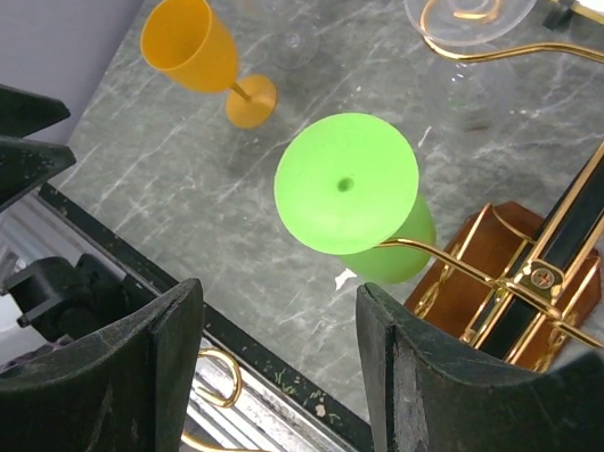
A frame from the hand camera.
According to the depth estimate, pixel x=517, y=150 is 18.2 inches from the camera.
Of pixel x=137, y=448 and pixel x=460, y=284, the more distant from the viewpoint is pixel x=460, y=284.
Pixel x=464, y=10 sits 9.6 inches from the camera.
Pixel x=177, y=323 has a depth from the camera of 4.4 inches.
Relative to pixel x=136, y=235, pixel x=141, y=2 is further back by 4.3 inches.
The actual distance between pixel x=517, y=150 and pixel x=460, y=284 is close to 5.9 inches.
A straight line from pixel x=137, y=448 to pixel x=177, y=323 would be 1.3 inches long.
